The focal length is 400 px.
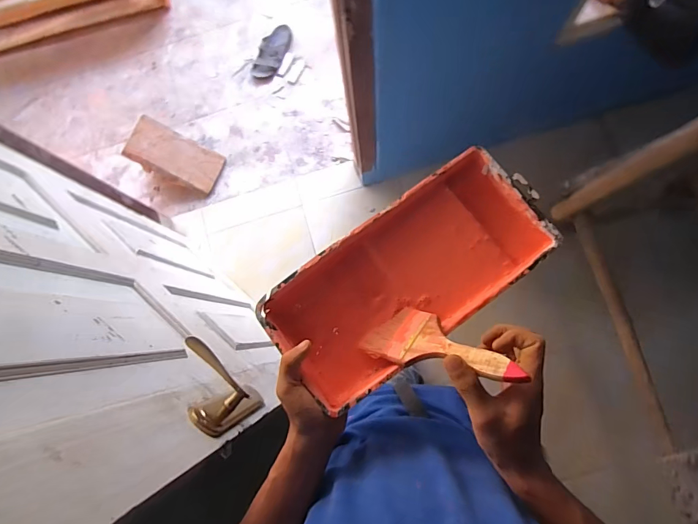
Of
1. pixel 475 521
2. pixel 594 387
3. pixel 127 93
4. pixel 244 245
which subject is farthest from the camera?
pixel 127 93

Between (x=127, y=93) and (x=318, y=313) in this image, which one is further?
(x=127, y=93)

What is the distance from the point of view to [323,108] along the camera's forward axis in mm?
1642

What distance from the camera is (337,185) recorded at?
1.543 metres

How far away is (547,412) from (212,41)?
1958mm

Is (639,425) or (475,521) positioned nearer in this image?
(475,521)

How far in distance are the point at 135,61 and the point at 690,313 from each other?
2263 mm

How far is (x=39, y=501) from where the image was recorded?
0.265 meters

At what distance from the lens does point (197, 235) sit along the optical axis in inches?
62.24

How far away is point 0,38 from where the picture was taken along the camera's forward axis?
187.0cm

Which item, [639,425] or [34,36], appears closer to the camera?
[639,425]

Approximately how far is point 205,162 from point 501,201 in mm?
1366

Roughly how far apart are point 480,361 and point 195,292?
0.787 m

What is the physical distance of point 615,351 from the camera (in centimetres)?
120.6

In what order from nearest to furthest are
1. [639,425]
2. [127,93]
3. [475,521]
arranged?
1. [475,521]
2. [639,425]
3. [127,93]

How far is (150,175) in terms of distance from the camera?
5.334ft

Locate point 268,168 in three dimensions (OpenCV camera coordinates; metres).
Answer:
(-0.324, -0.376, 1.616)

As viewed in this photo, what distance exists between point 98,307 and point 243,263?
0.952 m

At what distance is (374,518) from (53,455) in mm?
256

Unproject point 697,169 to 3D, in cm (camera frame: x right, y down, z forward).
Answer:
(97.9, -26.1, 112.9)

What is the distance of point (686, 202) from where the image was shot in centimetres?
120.6

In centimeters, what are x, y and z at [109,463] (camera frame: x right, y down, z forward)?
(-20.1, 16.9, 33.7)

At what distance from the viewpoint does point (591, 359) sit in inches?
49.79
